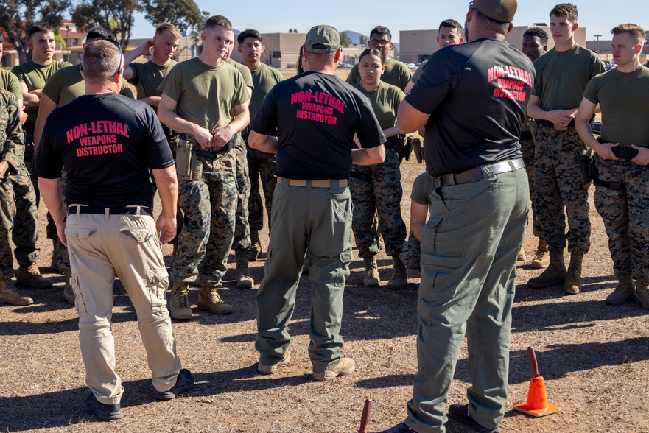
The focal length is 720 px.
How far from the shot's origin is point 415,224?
5.96 metres

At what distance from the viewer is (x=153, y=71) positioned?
725cm

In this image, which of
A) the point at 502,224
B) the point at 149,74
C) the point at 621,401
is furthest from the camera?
the point at 149,74

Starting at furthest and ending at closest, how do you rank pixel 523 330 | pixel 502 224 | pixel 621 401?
pixel 523 330 > pixel 621 401 > pixel 502 224

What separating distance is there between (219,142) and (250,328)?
5.24 ft

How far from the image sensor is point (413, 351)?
5533 mm

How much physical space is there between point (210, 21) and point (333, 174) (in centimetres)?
211

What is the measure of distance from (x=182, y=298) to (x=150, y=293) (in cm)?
187

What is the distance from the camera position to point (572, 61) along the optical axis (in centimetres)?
697

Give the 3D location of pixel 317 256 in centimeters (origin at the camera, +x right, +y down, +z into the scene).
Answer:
(-4, 27, 488)

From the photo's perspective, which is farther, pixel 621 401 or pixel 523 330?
pixel 523 330

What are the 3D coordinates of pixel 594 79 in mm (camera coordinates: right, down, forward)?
(2413, -1220, 6508)

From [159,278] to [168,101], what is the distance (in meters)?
2.15

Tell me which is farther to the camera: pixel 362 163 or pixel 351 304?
pixel 351 304

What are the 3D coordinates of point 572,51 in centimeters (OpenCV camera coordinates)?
(238, -158, 699)

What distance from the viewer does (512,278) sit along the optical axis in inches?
167

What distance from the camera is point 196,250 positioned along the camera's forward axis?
6070mm

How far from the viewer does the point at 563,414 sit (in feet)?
14.5

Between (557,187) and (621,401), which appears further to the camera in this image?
(557,187)

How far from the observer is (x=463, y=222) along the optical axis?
12.6ft

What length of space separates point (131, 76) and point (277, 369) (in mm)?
3576

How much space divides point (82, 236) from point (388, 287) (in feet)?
12.2

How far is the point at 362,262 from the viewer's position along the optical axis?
8302 mm
